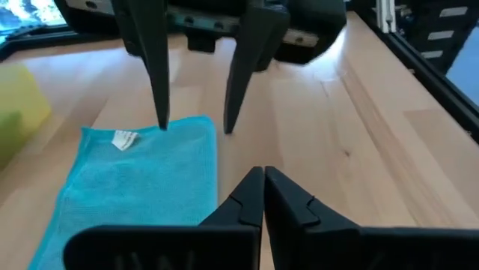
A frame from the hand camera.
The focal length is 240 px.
<question>Could you tell me the width of the white tag at (124, 139)?
[A] 0.6 inches
[B] 1.0 inches
[C] 0.4 inches
[D] 0.2 inches</question>
<answer>B</answer>
